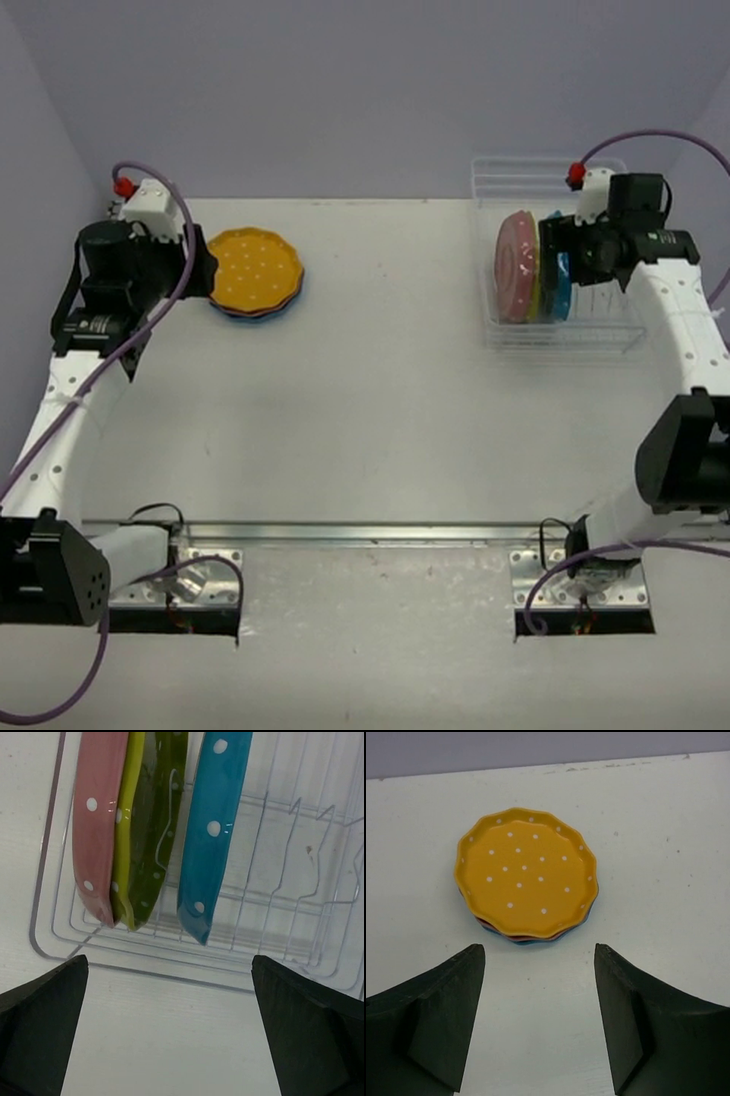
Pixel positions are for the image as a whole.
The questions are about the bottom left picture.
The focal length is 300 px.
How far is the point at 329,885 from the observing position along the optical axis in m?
0.358

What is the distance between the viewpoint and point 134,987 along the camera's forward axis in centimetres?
35.5

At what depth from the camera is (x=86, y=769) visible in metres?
0.147

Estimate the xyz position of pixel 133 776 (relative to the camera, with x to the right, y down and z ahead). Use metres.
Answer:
(-0.024, -0.067, 0.144)

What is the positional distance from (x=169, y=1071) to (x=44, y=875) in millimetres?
281

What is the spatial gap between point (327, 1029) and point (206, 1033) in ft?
1.016

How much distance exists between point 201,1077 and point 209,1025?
6.8 cm

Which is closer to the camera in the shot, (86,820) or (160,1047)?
(86,820)

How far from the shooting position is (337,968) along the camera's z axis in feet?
1.208

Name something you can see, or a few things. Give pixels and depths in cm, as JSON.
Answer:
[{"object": "rack", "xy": [155, 973], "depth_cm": 35.5}]

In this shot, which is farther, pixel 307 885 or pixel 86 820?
pixel 307 885

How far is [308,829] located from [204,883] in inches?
9.26

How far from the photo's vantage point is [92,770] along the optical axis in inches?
5.75

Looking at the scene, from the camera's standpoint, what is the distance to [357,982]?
37.2 centimetres

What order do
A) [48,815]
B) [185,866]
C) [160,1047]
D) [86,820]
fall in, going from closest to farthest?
[86,820]
[185,866]
[48,815]
[160,1047]

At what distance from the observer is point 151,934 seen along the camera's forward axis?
0.350m

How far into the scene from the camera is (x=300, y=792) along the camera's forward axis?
1.132 feet

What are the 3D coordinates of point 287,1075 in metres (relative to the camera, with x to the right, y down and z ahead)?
(0.038, 0.058, 0.107)
